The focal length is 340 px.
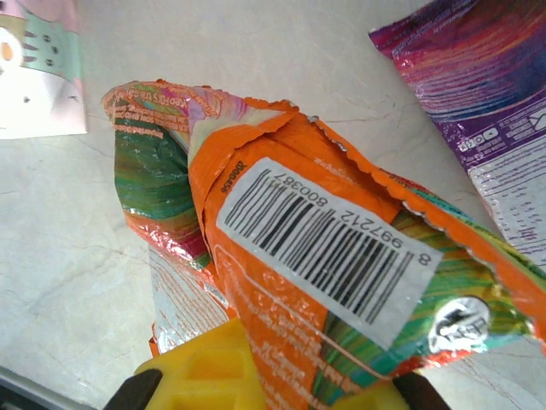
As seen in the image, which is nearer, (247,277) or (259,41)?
(247,277)

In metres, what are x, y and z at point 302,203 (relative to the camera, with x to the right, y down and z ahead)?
(0.006, 0.000, 0.061)

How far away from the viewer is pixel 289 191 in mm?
63

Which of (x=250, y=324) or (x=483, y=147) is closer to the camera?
(x=250, y=324)

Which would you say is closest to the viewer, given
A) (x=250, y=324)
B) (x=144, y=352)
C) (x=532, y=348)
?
(x=250, y=324)

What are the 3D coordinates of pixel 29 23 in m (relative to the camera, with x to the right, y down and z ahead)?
(-0.133, -0.101, 0.184)

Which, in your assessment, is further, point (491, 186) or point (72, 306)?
point (72, 306)

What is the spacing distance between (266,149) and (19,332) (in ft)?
1.136

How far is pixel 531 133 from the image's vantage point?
0.132 metres

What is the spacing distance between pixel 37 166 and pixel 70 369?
0.573 ft

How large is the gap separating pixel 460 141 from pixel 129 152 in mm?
138

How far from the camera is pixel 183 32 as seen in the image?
0.200m

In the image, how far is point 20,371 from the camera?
0.309 m

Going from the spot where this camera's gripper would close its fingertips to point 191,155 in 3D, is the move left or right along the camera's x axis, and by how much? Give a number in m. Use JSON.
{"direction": "left", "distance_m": 0.019}

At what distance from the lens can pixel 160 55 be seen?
0.681 feet

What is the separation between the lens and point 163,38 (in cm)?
20.5

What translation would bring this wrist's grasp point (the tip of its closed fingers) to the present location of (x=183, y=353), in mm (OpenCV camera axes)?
(-19, -5, -24)

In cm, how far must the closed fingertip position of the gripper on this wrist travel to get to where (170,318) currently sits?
4.5

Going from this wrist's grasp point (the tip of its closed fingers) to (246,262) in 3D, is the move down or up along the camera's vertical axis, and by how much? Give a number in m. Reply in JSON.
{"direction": "up", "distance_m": 0.025}

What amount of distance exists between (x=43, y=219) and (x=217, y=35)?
20.0 centimetres

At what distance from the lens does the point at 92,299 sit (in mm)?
264

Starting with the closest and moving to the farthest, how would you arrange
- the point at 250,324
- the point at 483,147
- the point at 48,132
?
the point at 250,324, the point at 483,147, the point at 48,132

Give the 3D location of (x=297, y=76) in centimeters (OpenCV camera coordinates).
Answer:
(1.6, -7.1, 18.3)

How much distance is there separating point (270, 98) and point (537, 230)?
14.2 cm

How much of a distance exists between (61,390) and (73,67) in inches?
10.72

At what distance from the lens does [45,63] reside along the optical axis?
19.7 cm

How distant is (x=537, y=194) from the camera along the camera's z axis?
136mm
